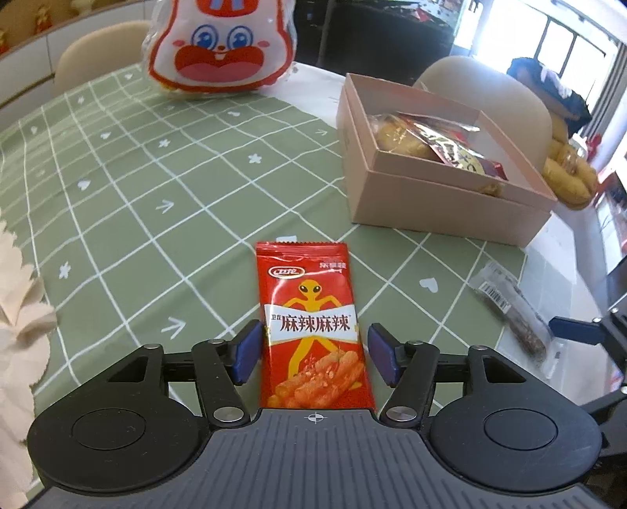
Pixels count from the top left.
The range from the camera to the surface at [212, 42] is 28.9 cm.
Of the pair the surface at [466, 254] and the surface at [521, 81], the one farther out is the surface at [521, 81].
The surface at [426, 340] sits 17.8 cm from the camera.
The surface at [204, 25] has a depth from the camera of 26.8 cm.
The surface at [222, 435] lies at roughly 5.3 cm from the camera.
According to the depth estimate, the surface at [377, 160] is 19.0 cm from the camera.
